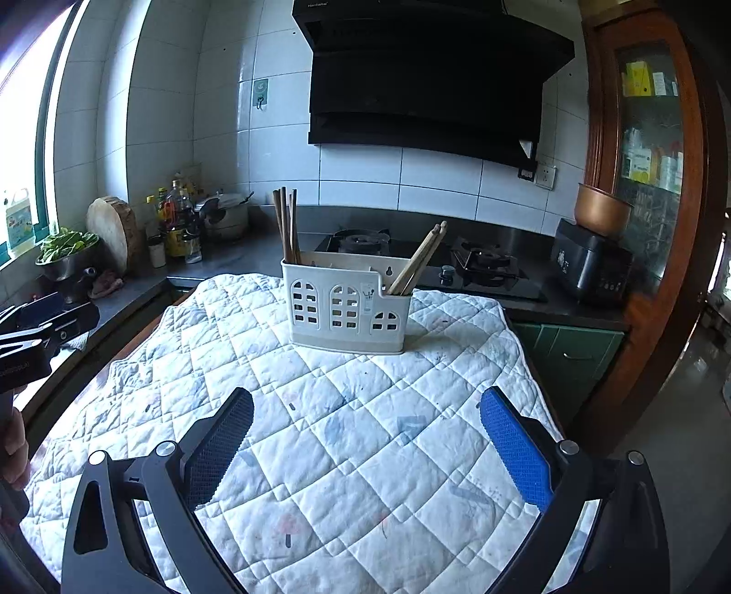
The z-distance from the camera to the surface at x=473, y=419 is 33.5 cm.
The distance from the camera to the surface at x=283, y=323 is 51.1 cm.
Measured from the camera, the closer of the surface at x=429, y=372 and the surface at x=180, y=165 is the surface at x=429, y=372.
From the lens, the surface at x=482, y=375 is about 40.7 cm away.
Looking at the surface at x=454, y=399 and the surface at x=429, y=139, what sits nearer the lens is the surface at x=454, y=399.
